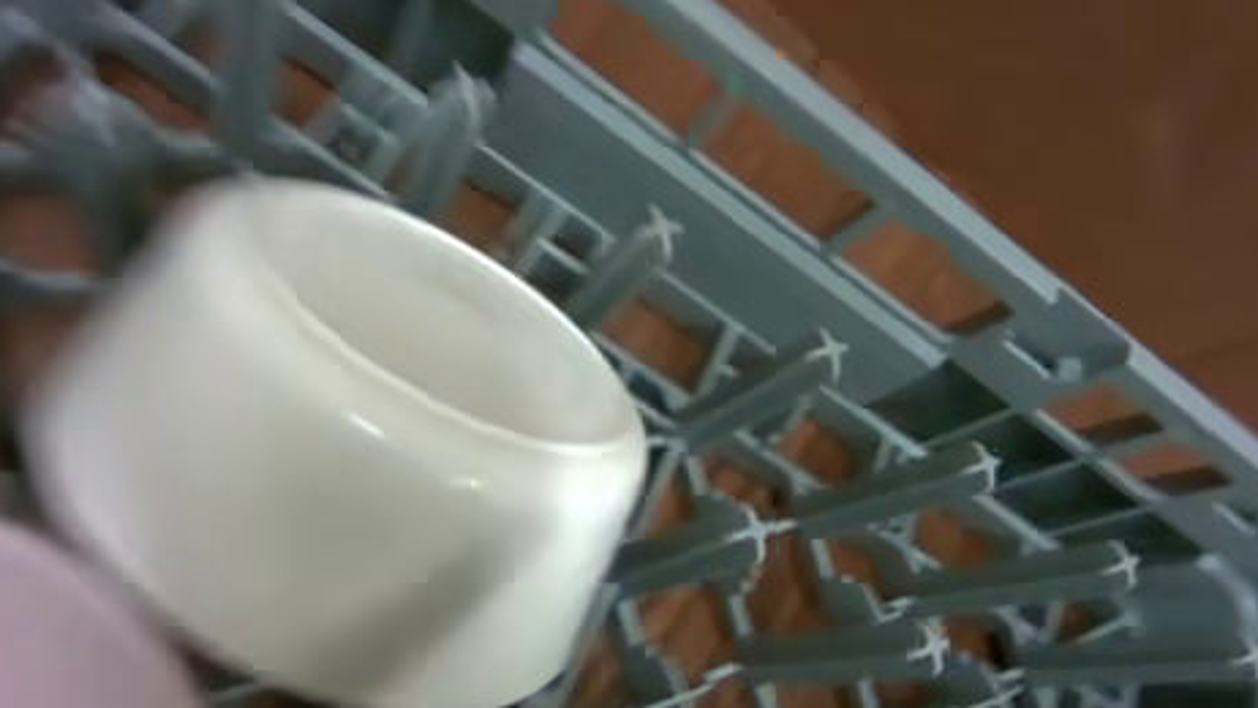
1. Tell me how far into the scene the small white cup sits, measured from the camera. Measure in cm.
14.0 centimetres
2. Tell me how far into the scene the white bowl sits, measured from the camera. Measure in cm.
14.5 centimetres
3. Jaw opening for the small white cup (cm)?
10.1 centimetres
